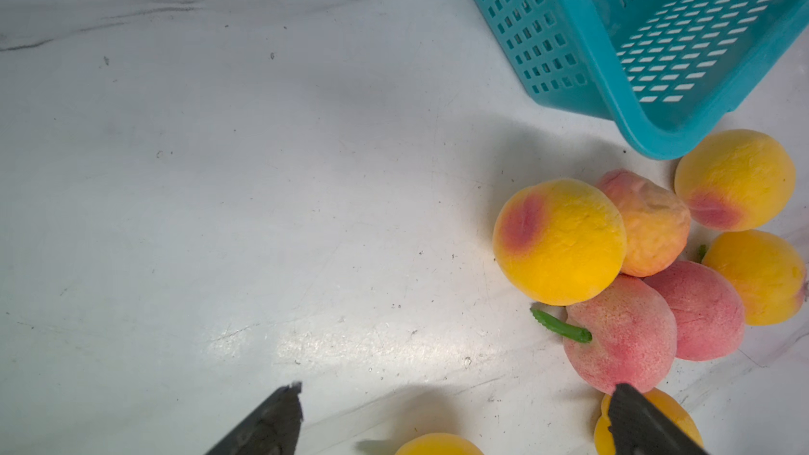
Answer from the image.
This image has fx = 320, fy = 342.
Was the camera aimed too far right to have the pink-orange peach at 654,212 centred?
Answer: No
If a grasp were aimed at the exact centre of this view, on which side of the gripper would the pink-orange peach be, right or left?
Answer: Right
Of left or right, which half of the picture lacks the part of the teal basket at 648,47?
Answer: Left
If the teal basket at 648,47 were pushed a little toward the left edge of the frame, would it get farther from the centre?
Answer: No
